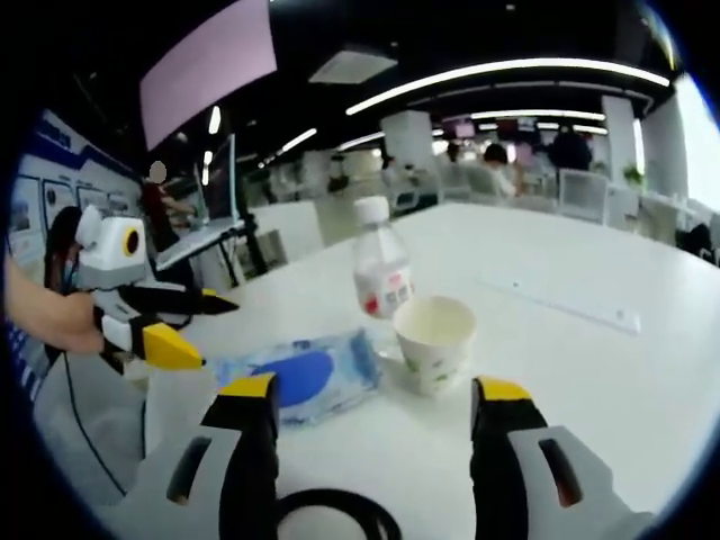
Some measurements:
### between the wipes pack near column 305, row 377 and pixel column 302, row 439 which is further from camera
The wipes pack near column 305, row 377

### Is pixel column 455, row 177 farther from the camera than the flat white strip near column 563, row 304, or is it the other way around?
Pixel column 455, row 177

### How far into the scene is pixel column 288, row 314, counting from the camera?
Approximately 0.389 m

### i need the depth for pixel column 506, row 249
Approximately 0.477 m

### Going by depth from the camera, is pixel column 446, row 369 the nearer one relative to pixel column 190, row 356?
Nope

